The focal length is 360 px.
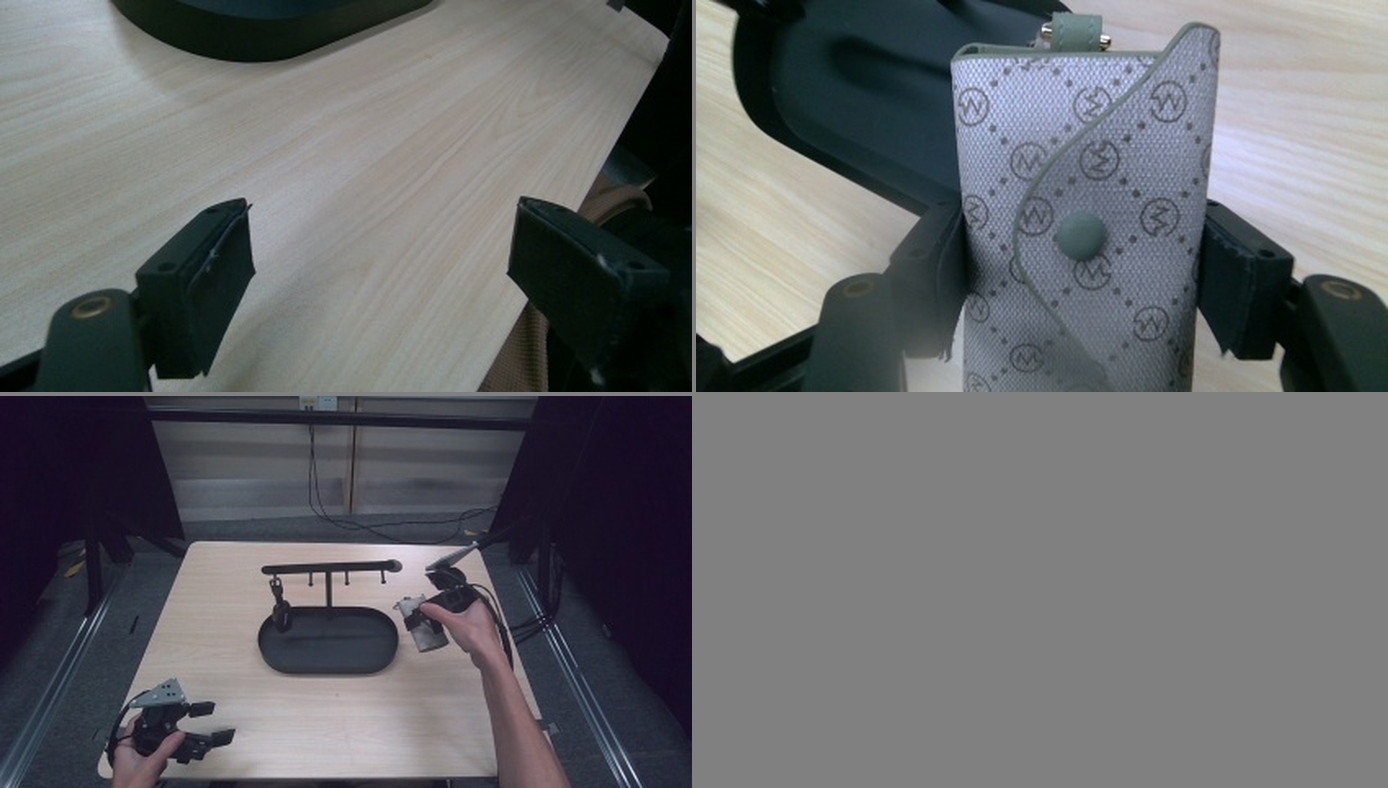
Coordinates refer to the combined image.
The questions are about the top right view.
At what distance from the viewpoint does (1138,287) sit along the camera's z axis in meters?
0.076

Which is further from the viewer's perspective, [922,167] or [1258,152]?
[922,167]

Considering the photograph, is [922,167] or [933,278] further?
[922,167]

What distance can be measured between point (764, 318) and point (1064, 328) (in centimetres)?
32.3

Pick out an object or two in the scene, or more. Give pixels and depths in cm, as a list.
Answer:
- round sage snap (1082, 237): 7.3 cm

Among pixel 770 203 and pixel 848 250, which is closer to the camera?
pixel 848 250

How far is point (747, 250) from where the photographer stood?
297mm

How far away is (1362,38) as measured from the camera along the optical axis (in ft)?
0.599

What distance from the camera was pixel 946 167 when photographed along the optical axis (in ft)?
0.805

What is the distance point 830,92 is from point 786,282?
0.512ft

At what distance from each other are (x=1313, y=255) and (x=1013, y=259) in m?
0.185

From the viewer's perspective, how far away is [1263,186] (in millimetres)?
193

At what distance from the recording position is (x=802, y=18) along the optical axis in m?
0.287

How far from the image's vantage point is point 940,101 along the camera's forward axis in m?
0.248

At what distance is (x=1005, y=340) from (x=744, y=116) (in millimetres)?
349

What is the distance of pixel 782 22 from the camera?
0.291m

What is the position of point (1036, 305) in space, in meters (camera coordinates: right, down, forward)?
(-0.001, 0.024, 0.078)

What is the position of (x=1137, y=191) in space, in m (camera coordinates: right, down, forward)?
(0.019, -0.001, 0.072)
